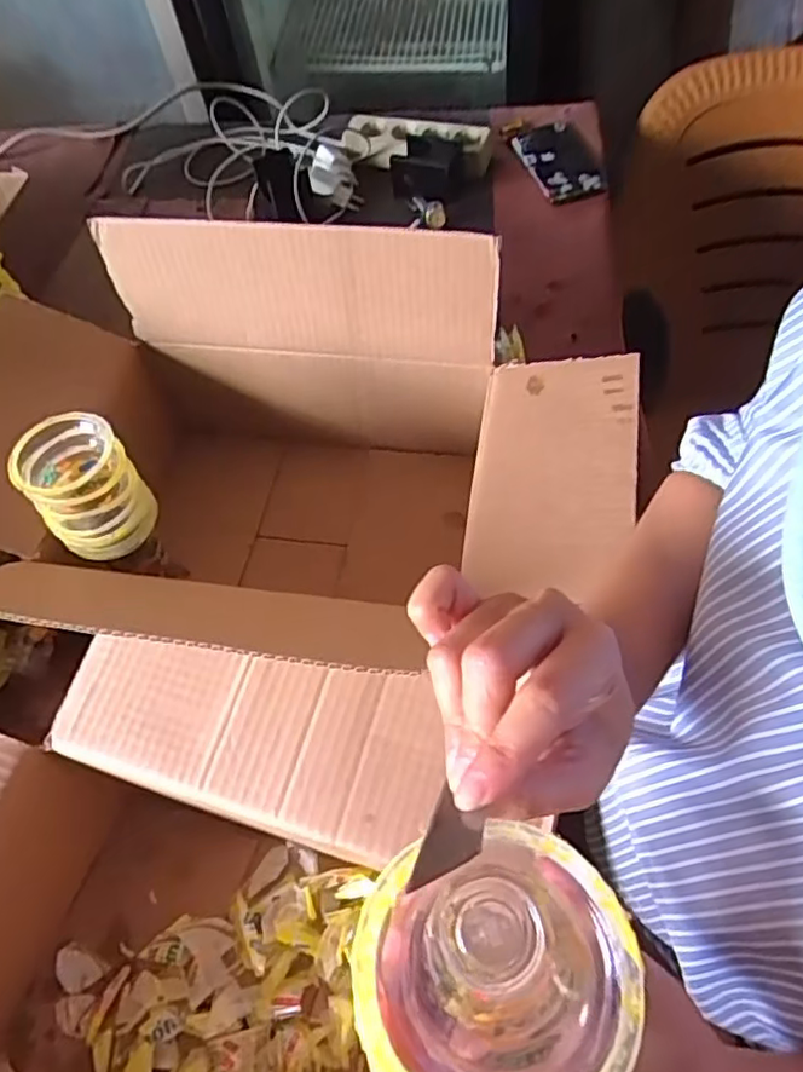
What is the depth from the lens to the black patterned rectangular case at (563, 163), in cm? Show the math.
Edges: (535, 126), (586, 198)
True span parallel to the image plane ≈ 11.7 cm
Apparent span = √((586 - 535)² + (198 - 126)²) = 88 px
Focal length ≈ 720 px
Distance from the camera = focal length × true span / apparent span = 720 × 11.7 / 88 = 95.7 cm
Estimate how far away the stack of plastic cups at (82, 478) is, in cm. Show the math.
Edges: (39, 421), (127, 556)
True span parallel to the image plane ≈ 11.8 cm
Apparent span = √((127 - 39)² + (556 - 421)²) = 161 px
Distance from the camera = focal length × true span / apparent span = 720 × 11.8 / 161 = 52.8 cm
